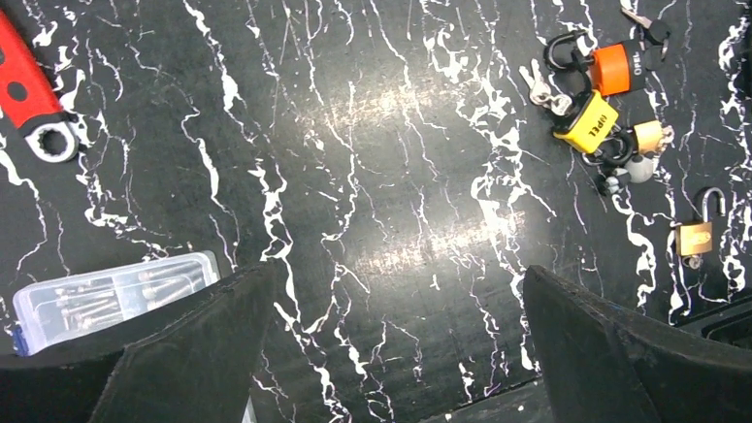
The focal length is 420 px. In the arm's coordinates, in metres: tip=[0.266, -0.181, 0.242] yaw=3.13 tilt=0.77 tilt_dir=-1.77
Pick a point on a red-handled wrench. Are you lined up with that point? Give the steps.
Red-handled wrench: at (29, 103)
Going straight down, the gripper lands at: (354, 211)
Gap right in the image ≈ -0.242 m
Gap up in the image ≈ 0.085 m
Image right, in the arm's axes = (cos(yaw), sin(yaw)) = (cos(3.13), sin(3.13)) = (-1.000, 0.012)
Image up, in the arm's axes = (-sin(yaw), cos(yaw)) = (-0.012, -1.000)
Move = gap right × image right + gap up × image up = -0.242 × (-1.000, 0.012) + 0.085 × (-0.012, -1.000) = (0.241, -0.088) m
Target = tip + move = (0.266, -0.181) + (0.241, -0.088) = (0.507, -0.269) m
Distance to move = √(0.241² + (-0.088)²) = 0.257 m
Lined up (within 0.02 m)? 0.257 ≥ 0.02, so no
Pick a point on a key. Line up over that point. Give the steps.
Key: at (658, 30)
Going straight down, the gripper lands at: (354, 211)
Gap right in the image ≈ 0.284 m
Gap up in the image ≈ 0.168 m
Image right, in the arm's axes = (cos(yaw), sin(yaw)) = (cos(3.13), sin(3.13)) = (-1.000, 0.012)
Image up, in the arm's axes = (-sin(yaw), cos(yaw)) = (-0.012, -1.000)
Move = gap right × image right + gap up × image up = 0.284 × (-1.000, 0.012) + 0.168 × (-0.012, -1.000) = (-0.286, -0.165) m
Target = tip + move = (0.266, -0.181) + (-0.286, -0.165) = (-0.020, -0.346) m
Distance to move = √((-0.286)² + (-0.165)²) = 0.330 m
Lined up before moving (within 0.02 m)? 0.330 ≥ 0.02, so no
